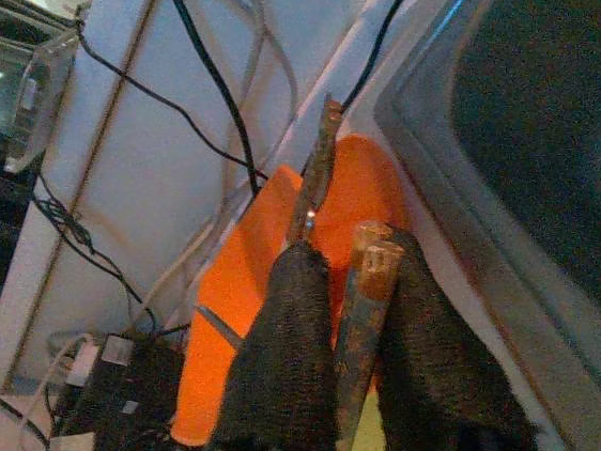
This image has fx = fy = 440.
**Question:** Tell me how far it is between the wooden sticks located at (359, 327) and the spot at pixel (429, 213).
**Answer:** 192 mm

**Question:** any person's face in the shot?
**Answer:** No, no face visible.

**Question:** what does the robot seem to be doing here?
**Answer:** It seems to be picking up or moving a brown stick with the gripper.

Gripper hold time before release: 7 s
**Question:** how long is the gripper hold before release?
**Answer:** 7 s

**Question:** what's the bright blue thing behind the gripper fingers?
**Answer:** It's orange, not blue.

